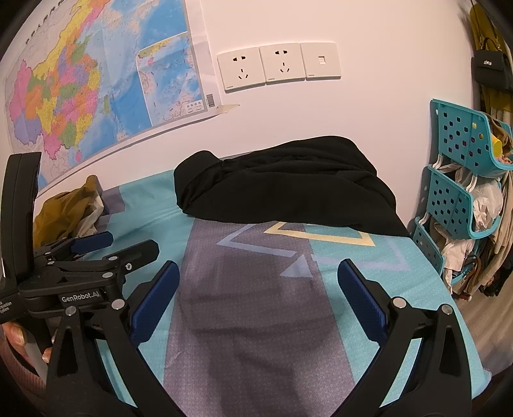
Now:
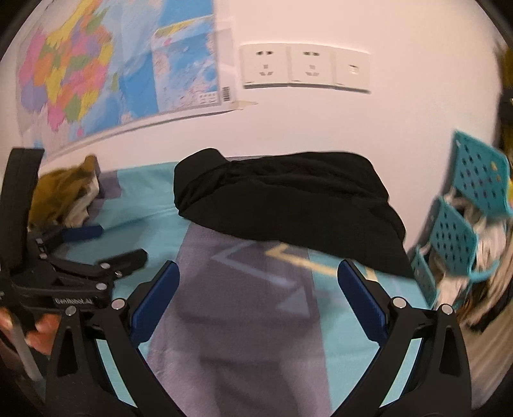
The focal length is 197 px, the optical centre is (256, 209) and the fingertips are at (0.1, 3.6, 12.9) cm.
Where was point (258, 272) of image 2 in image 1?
[261, 248]
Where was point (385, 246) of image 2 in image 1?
[376, 213]
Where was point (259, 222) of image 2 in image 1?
[256, 207]
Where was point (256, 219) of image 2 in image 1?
[253, 204]
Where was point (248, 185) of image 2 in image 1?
[241, 176]
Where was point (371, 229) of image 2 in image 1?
[360, 198]
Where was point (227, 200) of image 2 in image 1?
[225, 193]
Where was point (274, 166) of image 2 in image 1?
[263, 158]
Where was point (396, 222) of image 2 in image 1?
[385, 191]
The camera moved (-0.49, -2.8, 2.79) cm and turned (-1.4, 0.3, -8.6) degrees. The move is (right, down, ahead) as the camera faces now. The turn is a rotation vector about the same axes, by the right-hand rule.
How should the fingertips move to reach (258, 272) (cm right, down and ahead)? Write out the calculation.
In image 1: (261, 248)
Lens distortion: small
Corrected for the turn = (261, 248) rotated by (1.4, -0.3, 8.6) degrees = (254, 243)
Parallax in y = 243 - 272 = -29 px
Pixels from centre = 243 - 209 = 34 px
Depth = (focal length * move down - pixels from centre * move ahead) / parallax = (197 * (-2.8) - 34 * 2.79) / (-29) = (-551.6 - 94.86) / (-29) = -646.46 / (-29) = 22.3 cm
Right of the camera ≈ 0.3 cm
Down from the camera ≈ 7.3 cm
Offset = (right, down, depth) - fingertips = (0.3, 7.3, 22.3) - (0.1, 3.6, 12.9) = (0.2, 3.7, 9.4) cm
If I closed now, would that point be between the fingertips? no
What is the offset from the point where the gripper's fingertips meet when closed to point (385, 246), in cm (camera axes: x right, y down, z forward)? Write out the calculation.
In image 1: (376, 213)
Lens distortion: too large to triangulate
Depth ≈ 20.6 cm
Right of the camera ≈ 16.1 cm
Down from the camera ≈ 4.6 cm
Offset = (right, down, depth) - fingertips = (16.1, 4.6, 20.6) - (0.1, 3.6, 12.9) = (16.0, 1.0, 7.7) cm
If I closed now, would that point be between the fingertips? no
